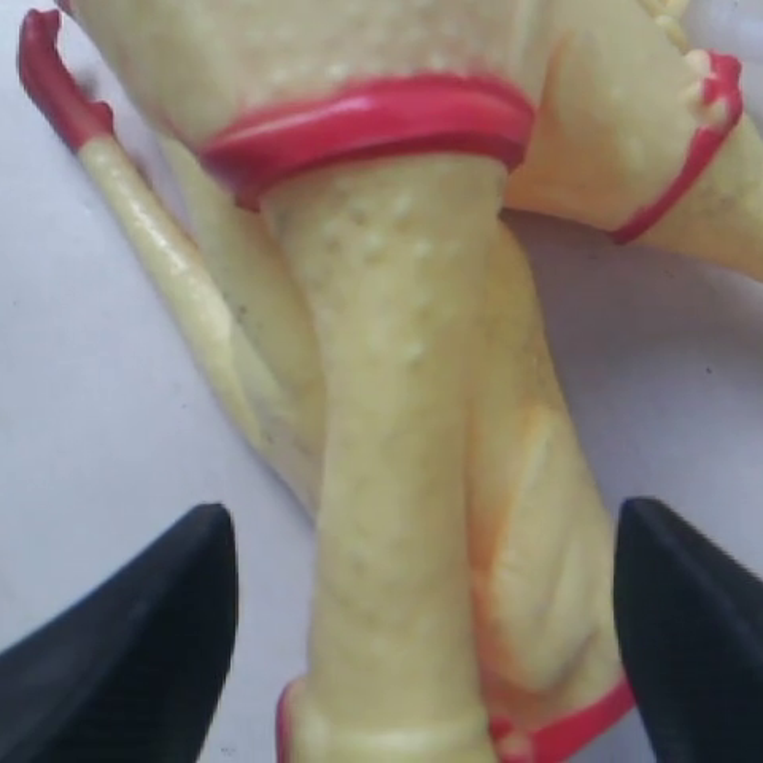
the long yellow rubber chicken at (350, 290) offset above or below gripper aim (wrist camera) = up 4.1 centimetres
remaining fingertip advance to the long yellow rubber chicken at (350, 290) = 0.6 centimetres
the long yellow rubber chicken at (350, 290) L/R of the jaws = left
